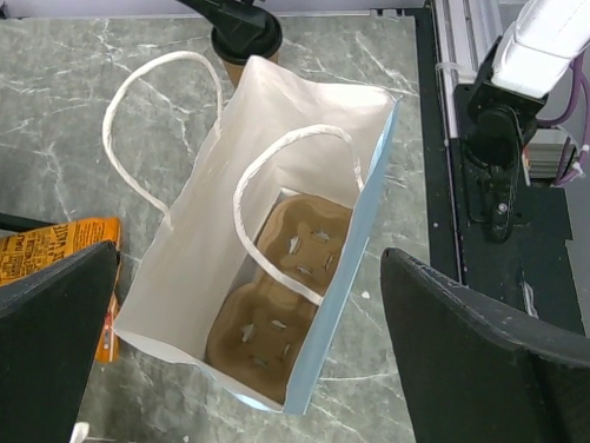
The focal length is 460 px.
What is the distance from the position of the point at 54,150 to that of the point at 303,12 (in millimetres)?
434

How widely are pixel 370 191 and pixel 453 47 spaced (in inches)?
18.00

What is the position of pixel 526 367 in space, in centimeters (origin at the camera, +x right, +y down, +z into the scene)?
(3.4, 2.1, 7.0)

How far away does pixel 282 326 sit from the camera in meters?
0.51

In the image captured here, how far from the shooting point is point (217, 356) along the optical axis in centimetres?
46.6

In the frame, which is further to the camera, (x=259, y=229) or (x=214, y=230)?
(x=259, y=229)

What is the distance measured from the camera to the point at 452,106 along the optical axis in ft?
2.04

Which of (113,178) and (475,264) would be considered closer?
(475,264)

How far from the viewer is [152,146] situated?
617 millimetres

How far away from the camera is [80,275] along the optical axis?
0.12m

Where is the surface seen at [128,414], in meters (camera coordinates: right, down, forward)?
(-0.178, 0.206, 0.489)

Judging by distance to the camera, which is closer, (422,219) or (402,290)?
(402,290)

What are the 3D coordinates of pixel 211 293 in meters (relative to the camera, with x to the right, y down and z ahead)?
(-0.079, 0.068, 0.434)

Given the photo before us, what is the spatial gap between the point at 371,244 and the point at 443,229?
8.8cm

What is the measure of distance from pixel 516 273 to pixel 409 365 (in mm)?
461

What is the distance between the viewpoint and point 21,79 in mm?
673

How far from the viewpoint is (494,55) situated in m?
0.47

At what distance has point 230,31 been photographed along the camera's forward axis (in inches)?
19.93

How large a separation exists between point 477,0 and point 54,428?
0.77 m

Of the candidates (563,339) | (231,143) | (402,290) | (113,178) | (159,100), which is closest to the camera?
(563,339)

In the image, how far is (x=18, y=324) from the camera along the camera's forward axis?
0.09 metres

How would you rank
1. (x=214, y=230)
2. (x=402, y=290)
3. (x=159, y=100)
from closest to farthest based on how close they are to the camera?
(x=402, y=290) → (x=214, y=230) → (x=159, y=100)

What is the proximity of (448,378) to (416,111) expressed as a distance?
1.864 feet
